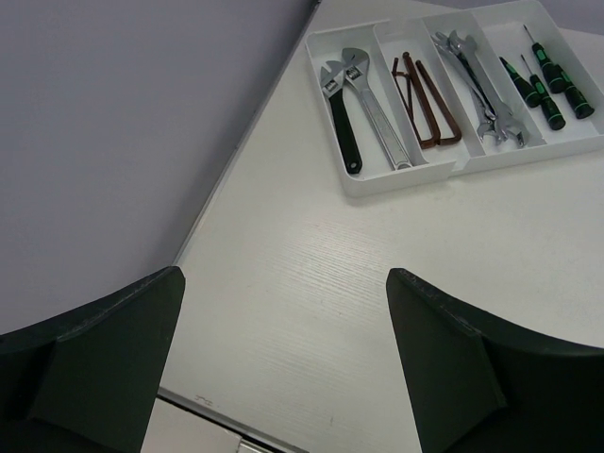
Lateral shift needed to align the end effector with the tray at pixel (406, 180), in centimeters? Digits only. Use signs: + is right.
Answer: 13.9
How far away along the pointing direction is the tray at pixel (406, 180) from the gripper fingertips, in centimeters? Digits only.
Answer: 26.1
